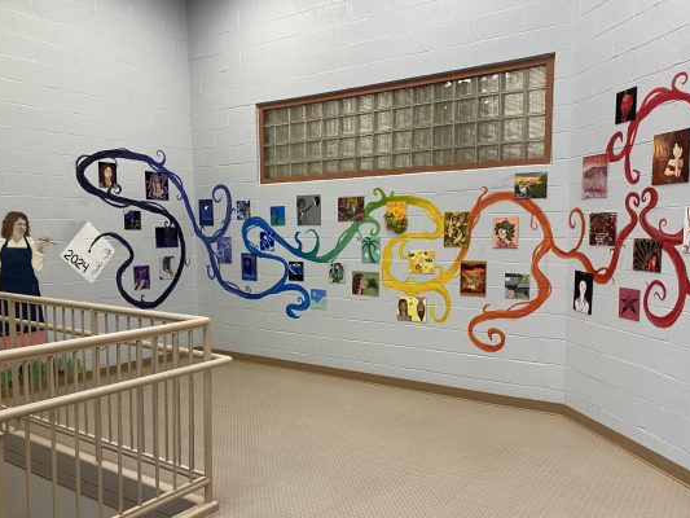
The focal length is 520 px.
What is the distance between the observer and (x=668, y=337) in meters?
2.76

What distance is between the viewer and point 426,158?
4.05 metres

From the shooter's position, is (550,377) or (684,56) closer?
(684,56)

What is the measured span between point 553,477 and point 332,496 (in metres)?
1.17

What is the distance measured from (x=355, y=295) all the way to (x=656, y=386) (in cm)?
226

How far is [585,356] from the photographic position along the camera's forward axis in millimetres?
3358

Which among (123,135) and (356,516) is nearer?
(356,516)

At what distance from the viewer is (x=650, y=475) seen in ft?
9.01

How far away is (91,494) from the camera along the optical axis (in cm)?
270

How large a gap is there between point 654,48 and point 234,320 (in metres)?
3.98

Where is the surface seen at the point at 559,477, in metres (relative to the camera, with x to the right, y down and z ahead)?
(1.12, 1.14, 2.73)

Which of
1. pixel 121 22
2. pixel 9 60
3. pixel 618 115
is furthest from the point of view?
pixel 121 22

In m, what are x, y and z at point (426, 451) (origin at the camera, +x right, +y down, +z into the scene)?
(0.47, 1.12, 3.04)

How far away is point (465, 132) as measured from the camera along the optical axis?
3.87 meters

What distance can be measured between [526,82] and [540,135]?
1.25 feet

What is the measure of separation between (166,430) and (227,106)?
3.48 meters

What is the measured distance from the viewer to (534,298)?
364cm

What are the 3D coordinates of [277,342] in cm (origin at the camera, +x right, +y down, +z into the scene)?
(-63, 78, 484)

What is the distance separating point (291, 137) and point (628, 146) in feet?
8.98

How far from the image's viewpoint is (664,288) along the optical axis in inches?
110

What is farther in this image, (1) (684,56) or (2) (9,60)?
(2) (9,60)

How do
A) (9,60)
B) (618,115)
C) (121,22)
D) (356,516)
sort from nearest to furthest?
(356,516)
(618,115)
(9,60)
(121,22)

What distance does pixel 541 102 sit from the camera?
360 cm
